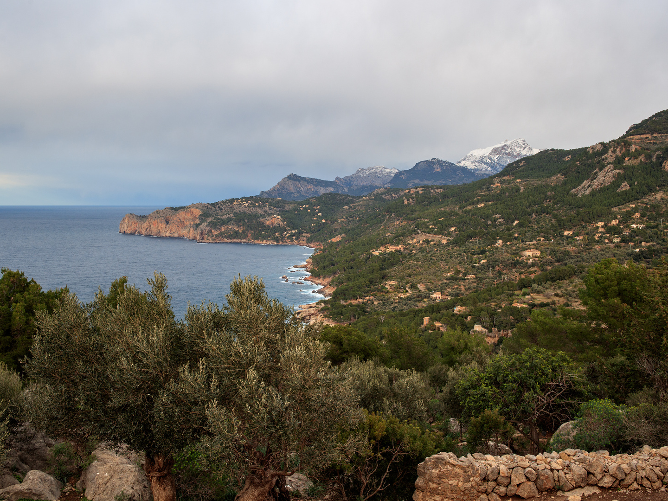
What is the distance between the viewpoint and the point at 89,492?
8.52 metres

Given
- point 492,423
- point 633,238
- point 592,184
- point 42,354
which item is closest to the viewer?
point 42,354

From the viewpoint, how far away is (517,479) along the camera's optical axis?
22.7ft

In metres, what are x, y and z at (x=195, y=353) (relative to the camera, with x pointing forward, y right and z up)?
(8.26, -3.44, -2.56)

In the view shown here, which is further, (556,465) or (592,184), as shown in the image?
(592,184)

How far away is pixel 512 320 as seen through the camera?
3537 cm

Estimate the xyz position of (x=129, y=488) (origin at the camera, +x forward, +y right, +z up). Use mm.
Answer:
(8695, -5352, -6236)

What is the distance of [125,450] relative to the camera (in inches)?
346

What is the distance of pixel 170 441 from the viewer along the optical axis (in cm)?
711

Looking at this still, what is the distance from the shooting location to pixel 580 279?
126ft

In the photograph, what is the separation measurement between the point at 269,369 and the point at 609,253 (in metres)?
50.2

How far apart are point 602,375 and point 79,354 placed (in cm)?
1842

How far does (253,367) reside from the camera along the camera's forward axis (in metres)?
7.12

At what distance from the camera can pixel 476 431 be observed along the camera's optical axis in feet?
33.2

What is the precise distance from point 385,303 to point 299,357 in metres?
56.2

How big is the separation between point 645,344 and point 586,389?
264 cm

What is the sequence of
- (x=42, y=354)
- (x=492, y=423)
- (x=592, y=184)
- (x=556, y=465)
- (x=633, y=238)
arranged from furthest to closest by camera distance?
(x=592, y=184) > (x=633, y=238) > (x=492, y=423) > (x=42, y=354) > (x=556, y=465)

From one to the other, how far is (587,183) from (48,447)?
8775 cm

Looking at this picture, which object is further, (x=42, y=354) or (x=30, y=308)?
(x=30, y=308)

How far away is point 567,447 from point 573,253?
4894cm

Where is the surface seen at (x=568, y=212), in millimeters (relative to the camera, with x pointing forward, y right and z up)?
(64553, 46164, 7447)

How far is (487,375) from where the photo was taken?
480 inches

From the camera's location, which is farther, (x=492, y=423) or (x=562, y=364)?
(x=562, y=364)
